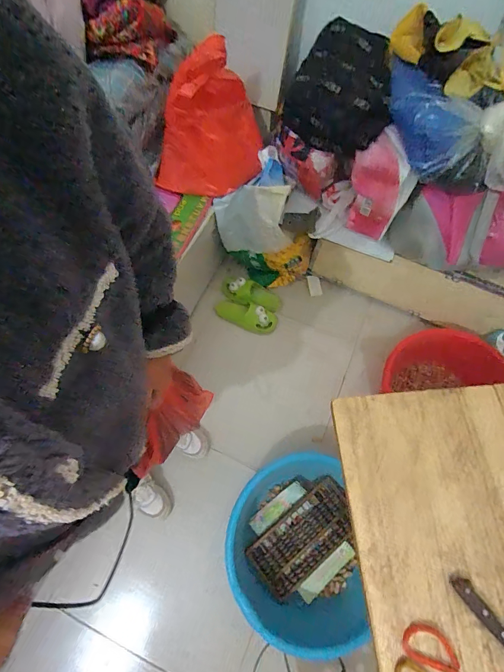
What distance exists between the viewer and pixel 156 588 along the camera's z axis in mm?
1044

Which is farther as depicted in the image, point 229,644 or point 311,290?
point 311,290

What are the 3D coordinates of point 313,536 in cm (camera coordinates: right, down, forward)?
(18.7, 61.3, 100.8)

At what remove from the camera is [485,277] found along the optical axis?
3.488ft

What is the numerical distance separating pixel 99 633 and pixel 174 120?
4.694ft

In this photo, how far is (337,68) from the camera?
2.893ft

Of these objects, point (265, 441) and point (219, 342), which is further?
point (219, 342)

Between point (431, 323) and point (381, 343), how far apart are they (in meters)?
0.29

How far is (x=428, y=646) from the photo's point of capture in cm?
55.1

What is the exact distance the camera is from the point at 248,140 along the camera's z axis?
3.218 ft

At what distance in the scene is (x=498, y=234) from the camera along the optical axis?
959 millimetres

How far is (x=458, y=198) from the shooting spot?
0.93m

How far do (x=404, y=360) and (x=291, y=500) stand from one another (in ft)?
2.07

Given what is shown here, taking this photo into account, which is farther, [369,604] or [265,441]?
[265,441]

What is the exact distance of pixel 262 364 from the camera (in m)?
1.31

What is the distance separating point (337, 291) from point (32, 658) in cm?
149.7

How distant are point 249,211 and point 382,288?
609 millimetres

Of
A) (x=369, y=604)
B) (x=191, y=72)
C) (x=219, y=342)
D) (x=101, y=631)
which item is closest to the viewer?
(x=369, y=604)

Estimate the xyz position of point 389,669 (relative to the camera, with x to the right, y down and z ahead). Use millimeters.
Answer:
(228, 555, 548)

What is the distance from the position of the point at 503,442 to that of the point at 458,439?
0.314 ft

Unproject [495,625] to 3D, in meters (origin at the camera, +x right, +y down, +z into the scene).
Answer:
(0.415, 0.493, 0.562)

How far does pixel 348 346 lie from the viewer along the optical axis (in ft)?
4.21

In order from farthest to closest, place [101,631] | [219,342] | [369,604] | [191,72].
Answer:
[219,342] → [101,631] → [191,72] → [369,604]
